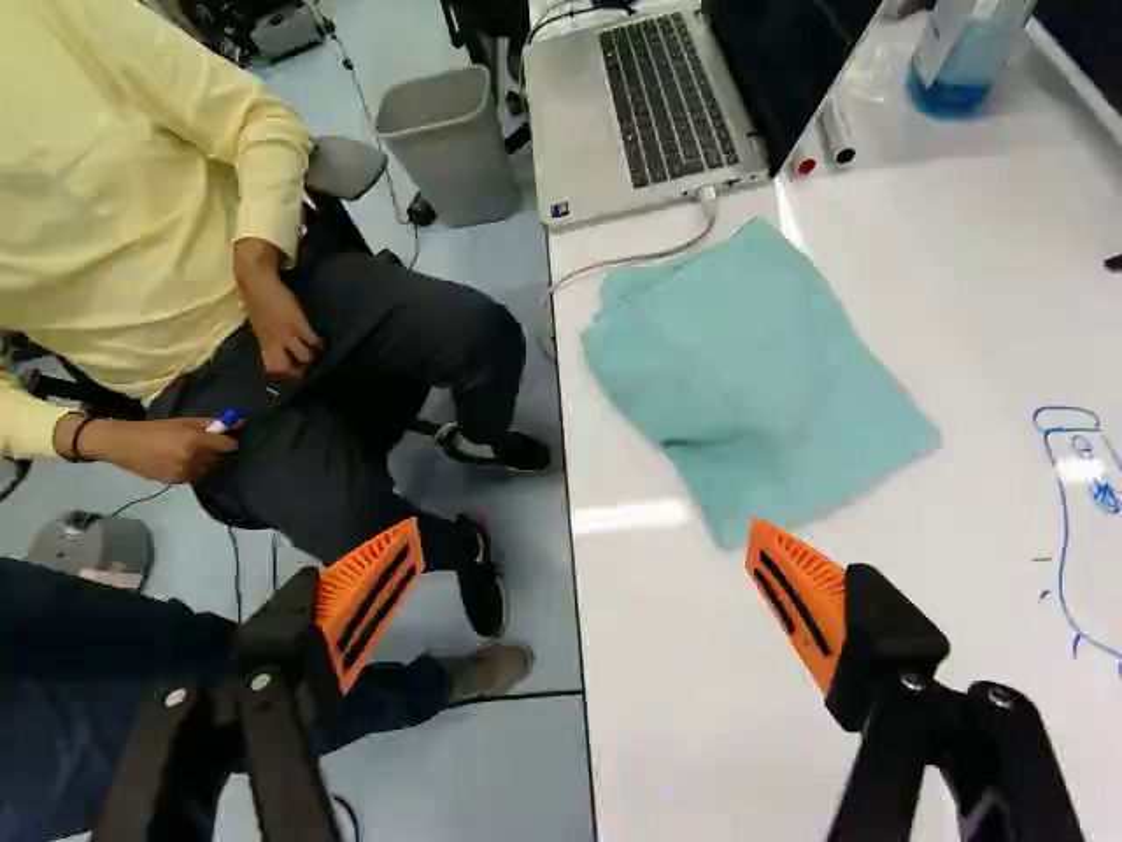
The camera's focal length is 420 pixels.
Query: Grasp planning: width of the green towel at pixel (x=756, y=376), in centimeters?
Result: 17.6 cm
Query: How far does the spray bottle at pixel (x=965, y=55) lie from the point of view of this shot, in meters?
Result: 0.347 m
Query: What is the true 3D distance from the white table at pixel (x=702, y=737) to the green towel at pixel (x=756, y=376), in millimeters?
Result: 240 mm
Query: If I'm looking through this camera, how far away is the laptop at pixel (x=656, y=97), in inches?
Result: 17.8 in
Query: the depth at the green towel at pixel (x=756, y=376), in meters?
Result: 0.305 m
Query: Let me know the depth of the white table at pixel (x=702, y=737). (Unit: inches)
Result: 10.1 in
